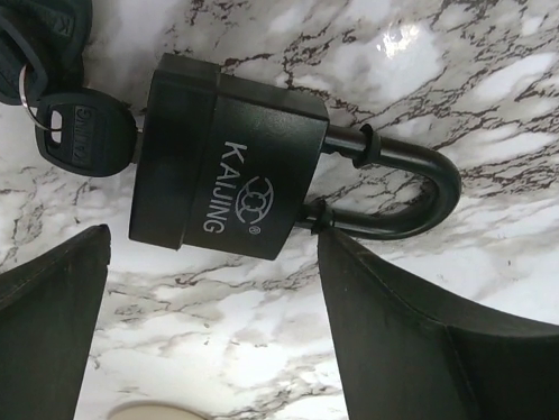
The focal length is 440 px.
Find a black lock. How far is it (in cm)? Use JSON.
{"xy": [231, 149], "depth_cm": 12.3}
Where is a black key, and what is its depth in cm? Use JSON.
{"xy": [94, 144], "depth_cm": 13.5}
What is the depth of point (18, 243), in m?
0.185
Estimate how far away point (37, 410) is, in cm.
9.6
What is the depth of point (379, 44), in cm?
12.1
